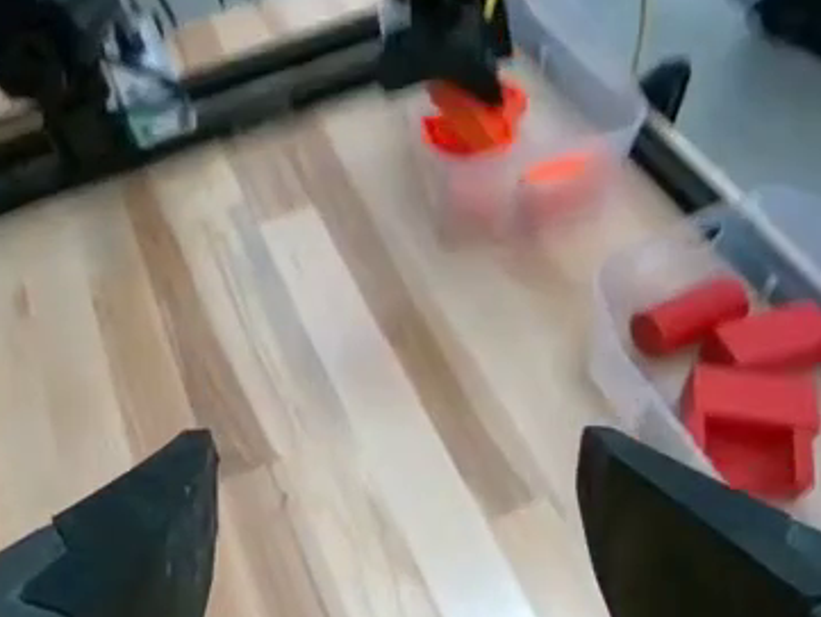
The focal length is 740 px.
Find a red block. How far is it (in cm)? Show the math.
Position in the image: (783, 338)
Opposite edges: (764, 313), (775, 369)
Size in the image = √((775 - 764)² + (369 - 313)²) = 57 px
Physical size ≈ 3.3 cm
Depth = focal length × physical size / size in the image = 740 × 3.3 / 57 = 42.8 cm
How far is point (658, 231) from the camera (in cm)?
50.2
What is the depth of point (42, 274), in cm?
54.8
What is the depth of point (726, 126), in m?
1.736
